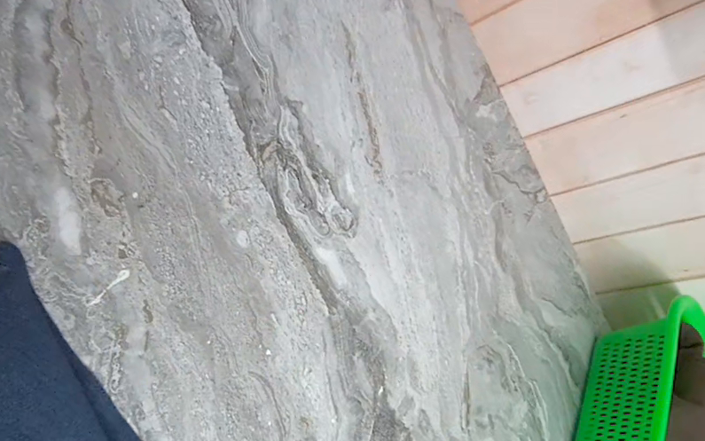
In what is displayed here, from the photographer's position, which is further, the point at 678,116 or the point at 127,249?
the point at 678,116

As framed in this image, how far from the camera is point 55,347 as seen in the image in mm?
279

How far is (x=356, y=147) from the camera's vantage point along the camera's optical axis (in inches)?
18.80

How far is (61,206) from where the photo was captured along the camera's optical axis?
295mm

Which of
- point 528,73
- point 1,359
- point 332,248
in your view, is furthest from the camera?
point 528,73

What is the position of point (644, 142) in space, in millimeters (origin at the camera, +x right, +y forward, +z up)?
(295, 667, 71)

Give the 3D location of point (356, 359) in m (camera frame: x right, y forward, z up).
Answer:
(0.001, 0.435, -0.097)

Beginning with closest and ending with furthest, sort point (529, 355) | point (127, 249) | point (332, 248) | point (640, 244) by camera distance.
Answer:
point (127, 249)
point (332, 248)
point (529, 355)
point (640, 244)

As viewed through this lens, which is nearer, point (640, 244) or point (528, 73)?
point (528, 73)

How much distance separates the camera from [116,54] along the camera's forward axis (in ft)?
1.104

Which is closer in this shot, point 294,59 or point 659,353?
point 294,59

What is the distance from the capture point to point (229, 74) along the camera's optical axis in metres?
0.396

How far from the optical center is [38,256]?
0.924ft

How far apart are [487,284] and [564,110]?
21.6 cm

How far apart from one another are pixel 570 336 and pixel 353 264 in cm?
35.4

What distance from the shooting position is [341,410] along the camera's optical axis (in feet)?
1.361

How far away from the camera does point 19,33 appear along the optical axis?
0.296m

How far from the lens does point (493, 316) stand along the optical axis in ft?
1.908

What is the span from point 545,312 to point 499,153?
16.5 centimetres

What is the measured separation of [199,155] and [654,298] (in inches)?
24.55

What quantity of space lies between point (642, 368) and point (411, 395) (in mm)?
305

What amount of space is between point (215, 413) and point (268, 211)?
0.422 ft

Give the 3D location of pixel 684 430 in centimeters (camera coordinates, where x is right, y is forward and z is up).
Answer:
(31.5, 60.8, -19.3)
